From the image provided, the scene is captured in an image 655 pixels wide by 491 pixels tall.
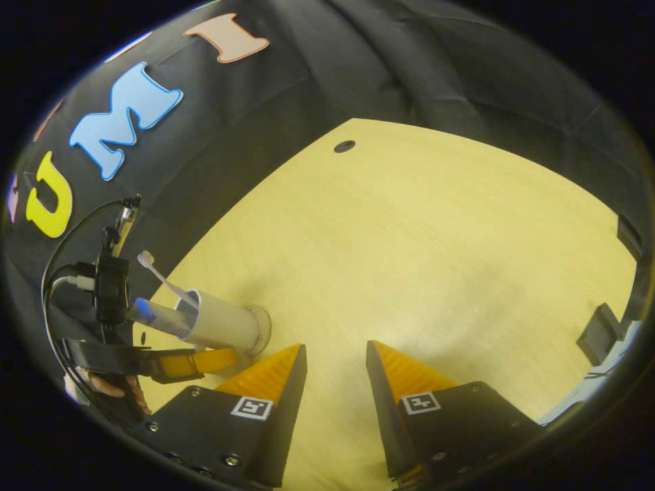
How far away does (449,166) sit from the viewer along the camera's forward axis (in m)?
0.300

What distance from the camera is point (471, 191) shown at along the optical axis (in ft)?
0.837

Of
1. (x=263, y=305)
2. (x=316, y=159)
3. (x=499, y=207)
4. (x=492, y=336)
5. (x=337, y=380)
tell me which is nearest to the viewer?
(x=492, y=336)

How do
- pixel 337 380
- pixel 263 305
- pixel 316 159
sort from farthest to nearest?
pixel 316 159
pixel 263 305
pixel 337 380

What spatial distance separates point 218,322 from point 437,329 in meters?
0.237

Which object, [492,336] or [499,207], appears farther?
[499,207]

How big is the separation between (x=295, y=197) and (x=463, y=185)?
30.9cm

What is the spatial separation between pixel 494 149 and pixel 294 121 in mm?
525

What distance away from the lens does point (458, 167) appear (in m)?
0.290

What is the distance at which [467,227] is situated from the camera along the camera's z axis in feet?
0.760

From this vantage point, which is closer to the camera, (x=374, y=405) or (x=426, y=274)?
(x=374, y=405)

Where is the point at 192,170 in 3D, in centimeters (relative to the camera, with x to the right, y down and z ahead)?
(-36.7, -24.8, 51.1)

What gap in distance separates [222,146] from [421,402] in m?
0.675

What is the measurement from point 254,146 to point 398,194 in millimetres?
459

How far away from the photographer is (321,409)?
0.588 feet

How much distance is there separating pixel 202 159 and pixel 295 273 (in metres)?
0.475

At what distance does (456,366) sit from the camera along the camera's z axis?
6.04 inches

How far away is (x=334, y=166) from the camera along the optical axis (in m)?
0.449

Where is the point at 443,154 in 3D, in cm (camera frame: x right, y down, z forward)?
(19.7, -18.3, 32.3)

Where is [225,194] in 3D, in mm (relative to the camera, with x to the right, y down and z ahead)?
(-299, -178, 607)

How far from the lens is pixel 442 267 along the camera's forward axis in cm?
22.2

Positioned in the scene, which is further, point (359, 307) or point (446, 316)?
point (359, 307)

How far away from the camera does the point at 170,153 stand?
0.446 m
